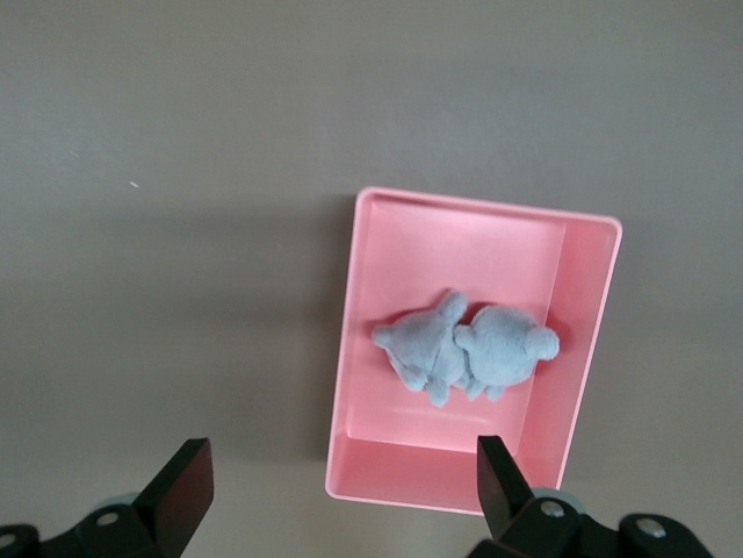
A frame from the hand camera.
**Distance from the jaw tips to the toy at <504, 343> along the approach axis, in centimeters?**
The toy at <504, 343> is 28.7 cm ahead.

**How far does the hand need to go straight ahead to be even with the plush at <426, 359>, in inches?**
Close to 11.3 in.

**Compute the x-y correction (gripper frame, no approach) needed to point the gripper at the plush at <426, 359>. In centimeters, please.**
Move the gripper 6.6 cm to the right and 5.4 cm down.

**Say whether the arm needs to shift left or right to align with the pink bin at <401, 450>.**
Right, I think.

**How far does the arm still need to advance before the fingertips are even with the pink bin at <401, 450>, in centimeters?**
36.4 cm ahead.

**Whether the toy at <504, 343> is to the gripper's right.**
yep

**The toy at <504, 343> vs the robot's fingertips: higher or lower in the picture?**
The toy at <504, 343> is higher in the picture.

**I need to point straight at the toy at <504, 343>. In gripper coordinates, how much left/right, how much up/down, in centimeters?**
The sideways and vertical offset from the gripper's axis to the toy at <504, 343> is 14.5 cm to the right and 3.7 cm down.

